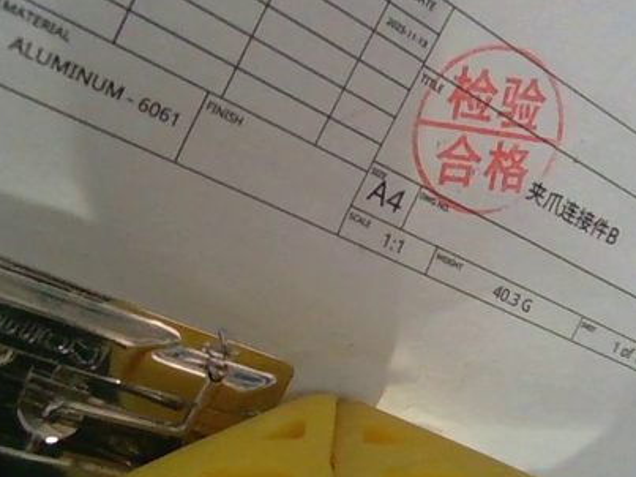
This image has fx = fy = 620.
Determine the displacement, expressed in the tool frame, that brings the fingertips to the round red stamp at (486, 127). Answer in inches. right 0.8 in; up 1.8 in; forward 0.5 in
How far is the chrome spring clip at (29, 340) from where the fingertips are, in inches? approximately 1.8 in
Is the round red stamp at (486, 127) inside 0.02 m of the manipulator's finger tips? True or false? false
